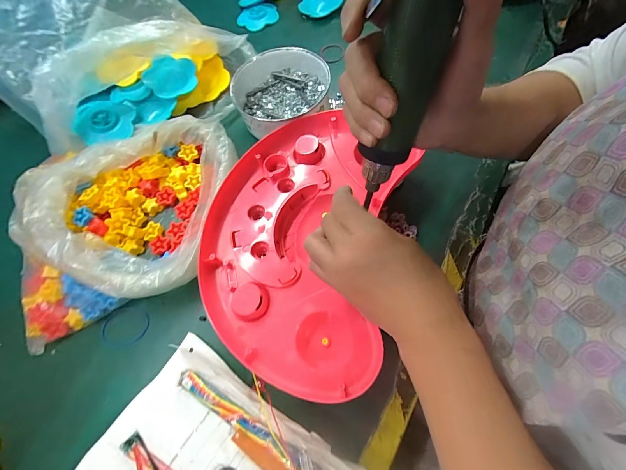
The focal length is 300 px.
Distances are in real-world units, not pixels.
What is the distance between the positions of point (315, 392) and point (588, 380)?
19.7 centimetres

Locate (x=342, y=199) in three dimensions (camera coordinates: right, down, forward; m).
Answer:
(0.024, -0.030, 0.252)

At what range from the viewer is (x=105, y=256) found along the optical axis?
347 mm

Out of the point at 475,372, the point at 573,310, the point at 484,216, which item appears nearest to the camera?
the point at 573,310

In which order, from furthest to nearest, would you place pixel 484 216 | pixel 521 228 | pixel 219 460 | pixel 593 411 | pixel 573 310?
pixel 484 216 > pixel 219 460 > pixel 521 228 > pixel 573 310 > pixel 593 411

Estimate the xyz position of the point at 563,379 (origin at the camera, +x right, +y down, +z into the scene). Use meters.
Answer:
(0.140, 0.080, 0.170)

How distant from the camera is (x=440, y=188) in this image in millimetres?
400

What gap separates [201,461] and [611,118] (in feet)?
1.370

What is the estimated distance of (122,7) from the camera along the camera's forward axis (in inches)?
16.88

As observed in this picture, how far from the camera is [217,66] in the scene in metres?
0.500

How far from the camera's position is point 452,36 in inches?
7.17

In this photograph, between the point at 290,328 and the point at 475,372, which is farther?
the point at 290,328

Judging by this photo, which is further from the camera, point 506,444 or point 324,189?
point 324,189

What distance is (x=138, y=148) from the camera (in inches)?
15.85

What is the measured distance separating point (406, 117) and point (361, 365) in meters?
0.221

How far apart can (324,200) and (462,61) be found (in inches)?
8.49

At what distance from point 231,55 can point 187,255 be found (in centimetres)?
37.1

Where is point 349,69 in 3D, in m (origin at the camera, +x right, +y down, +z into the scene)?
(0.025, -0.113, 0.208)

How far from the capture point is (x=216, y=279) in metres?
0.349

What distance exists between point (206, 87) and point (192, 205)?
21.1 cm

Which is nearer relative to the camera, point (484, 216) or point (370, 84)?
point (370, 84)

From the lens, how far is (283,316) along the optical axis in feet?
1.068

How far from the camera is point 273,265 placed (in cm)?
36.2
